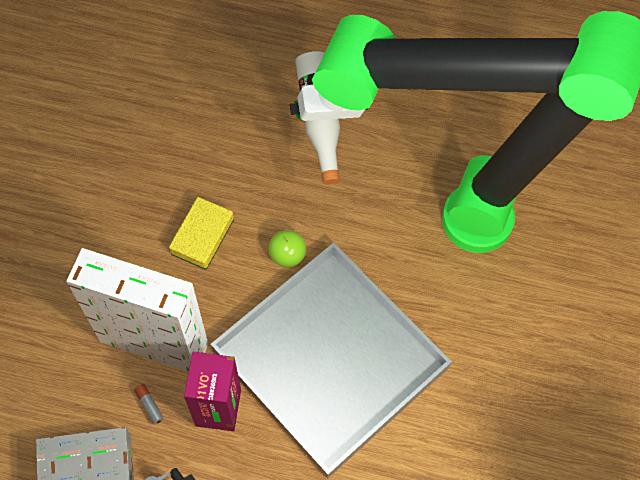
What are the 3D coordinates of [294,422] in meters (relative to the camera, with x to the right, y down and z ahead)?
(-0.043, 0.311, 1.789)

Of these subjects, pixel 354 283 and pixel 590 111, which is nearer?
pixel 590 111

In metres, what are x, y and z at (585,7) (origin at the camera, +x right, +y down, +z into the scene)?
(0.545, -0.477, 2.154)

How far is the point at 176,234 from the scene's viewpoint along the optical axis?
6.220 ft

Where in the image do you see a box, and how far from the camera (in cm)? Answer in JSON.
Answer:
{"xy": [138, 309], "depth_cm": 159.2}

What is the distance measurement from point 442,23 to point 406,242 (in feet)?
1.628

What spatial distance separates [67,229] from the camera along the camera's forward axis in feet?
6.349

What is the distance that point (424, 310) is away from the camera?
6.163ft

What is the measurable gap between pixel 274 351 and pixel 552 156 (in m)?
0.590

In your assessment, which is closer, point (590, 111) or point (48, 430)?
point (590, 111)

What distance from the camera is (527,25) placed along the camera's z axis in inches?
84.01

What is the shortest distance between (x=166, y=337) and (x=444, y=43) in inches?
24.94

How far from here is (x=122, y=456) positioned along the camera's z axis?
5.604ft

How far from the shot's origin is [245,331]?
1855 millimetres

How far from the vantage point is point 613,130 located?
2035mm

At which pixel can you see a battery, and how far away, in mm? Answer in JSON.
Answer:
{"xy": [149, 404], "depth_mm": 1780}

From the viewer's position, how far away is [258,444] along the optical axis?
177.6cm

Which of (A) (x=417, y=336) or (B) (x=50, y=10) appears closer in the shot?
(A) (x=417, y=336)

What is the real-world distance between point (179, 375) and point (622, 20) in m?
0.939
